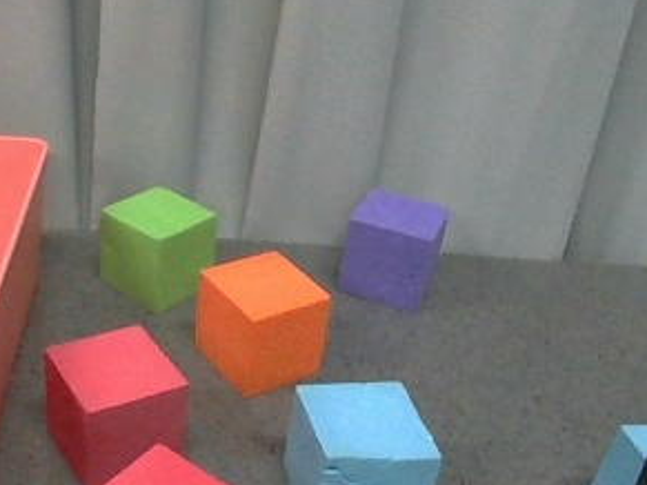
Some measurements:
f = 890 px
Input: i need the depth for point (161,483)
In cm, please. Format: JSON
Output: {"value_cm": 39.3}
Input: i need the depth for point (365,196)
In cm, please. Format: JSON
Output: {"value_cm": 68.3}
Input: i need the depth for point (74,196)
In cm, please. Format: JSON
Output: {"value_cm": 70.0}
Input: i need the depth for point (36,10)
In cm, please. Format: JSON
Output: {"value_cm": 62.0}
